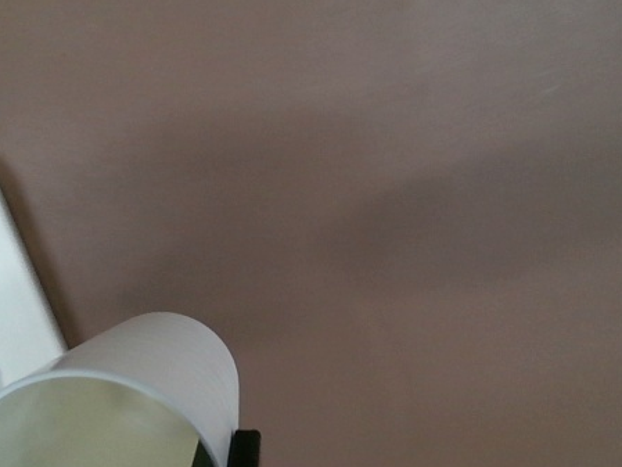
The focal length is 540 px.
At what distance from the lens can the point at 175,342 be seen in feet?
0.547

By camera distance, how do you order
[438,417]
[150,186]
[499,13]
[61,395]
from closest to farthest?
[61,395] < [499,13] < [150,186] < [438,417]

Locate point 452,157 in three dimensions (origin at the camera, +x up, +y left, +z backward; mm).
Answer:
(42, -79, -312)

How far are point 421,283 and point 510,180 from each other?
0.077 m

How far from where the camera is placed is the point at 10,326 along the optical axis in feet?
1.121

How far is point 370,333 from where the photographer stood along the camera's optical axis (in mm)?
339

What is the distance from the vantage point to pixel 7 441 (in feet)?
0.491

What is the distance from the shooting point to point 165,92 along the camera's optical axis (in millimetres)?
309

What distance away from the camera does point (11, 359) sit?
0.348 meters

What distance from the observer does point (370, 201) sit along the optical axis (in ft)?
1.049

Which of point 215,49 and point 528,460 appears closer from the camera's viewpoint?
point 215,49

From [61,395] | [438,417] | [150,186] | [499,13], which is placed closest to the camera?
[61,395]

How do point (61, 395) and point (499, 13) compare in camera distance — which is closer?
point (61, 395)

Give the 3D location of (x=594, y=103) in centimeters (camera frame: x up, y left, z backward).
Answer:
(6.9, -15.1, -30.2)

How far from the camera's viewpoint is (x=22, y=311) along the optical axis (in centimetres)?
33.9

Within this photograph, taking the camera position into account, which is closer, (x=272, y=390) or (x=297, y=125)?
(x=297, y=125)

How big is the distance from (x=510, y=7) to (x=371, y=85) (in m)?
0.079

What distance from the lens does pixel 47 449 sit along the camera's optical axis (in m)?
0.168

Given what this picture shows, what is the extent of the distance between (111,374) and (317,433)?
10.11 inches

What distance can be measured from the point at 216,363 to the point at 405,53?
20.3cm

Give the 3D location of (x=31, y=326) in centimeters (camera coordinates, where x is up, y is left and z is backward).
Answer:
(-6.2, 18.8, -34.1)

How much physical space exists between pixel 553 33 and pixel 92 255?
29.4 centimetres

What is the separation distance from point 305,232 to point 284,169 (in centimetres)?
3.9
